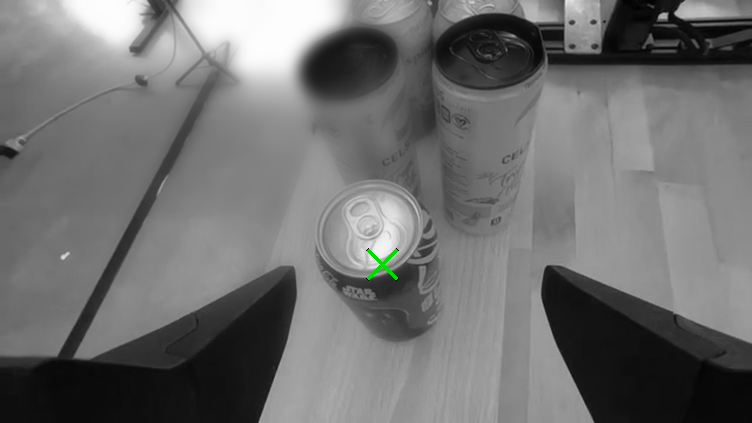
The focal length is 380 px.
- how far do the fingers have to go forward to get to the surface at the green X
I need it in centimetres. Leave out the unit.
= 6.2
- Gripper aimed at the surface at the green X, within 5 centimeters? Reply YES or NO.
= YES
